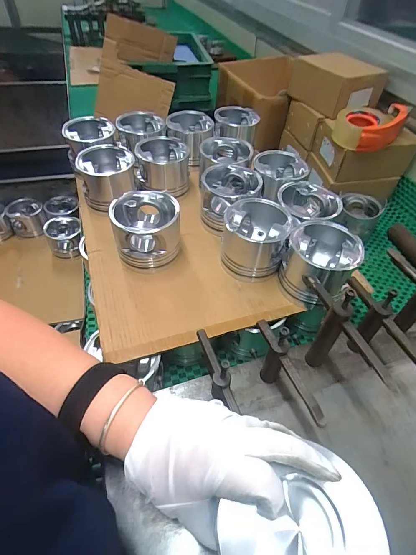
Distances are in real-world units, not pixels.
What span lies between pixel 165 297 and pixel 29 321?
24.7 cm

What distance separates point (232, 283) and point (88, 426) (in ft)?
1.126

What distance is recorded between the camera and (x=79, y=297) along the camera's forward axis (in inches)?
41.22

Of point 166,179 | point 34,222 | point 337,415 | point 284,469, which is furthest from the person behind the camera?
point 34,222

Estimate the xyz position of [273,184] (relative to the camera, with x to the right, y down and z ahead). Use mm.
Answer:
(127, -182, 612)

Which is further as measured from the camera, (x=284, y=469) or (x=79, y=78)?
(x=79, y=78)

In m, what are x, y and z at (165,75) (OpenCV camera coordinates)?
(-0.124, -0.587, 0.915)

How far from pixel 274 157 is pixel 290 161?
0.036m

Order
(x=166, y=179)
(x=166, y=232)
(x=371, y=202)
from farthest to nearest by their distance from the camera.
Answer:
(x=371, y=202) > (x=166, y=179) > (x=166, y=232)

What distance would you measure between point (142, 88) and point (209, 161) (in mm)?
468

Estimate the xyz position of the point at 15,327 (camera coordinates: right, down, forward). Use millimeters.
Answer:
(-177, 46, 289)

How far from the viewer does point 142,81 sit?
0.903 metres

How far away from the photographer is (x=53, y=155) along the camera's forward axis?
117.2cm

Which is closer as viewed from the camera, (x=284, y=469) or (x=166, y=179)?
(x=284, y=469)

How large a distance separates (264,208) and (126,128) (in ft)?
1.350

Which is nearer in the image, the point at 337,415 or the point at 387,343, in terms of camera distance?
the point at 337,415

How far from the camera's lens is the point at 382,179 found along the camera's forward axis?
0.826 m

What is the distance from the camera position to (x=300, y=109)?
0.895 meters

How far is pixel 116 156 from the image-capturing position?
2.135 feet

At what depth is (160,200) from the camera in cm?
55.6

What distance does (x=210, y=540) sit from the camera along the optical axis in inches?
9.63

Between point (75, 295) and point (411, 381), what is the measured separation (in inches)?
37.73

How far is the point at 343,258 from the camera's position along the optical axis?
48.1 centimetres
